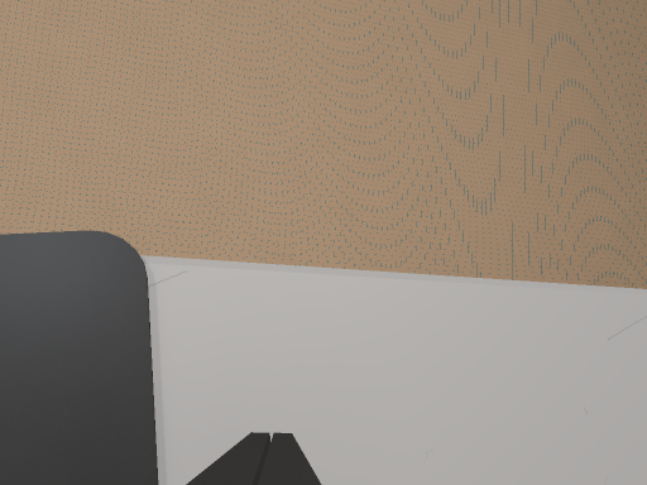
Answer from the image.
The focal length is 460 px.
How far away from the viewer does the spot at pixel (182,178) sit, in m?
0.749
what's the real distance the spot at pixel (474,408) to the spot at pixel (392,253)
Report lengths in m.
0.704
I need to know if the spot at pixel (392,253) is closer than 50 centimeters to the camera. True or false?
False.
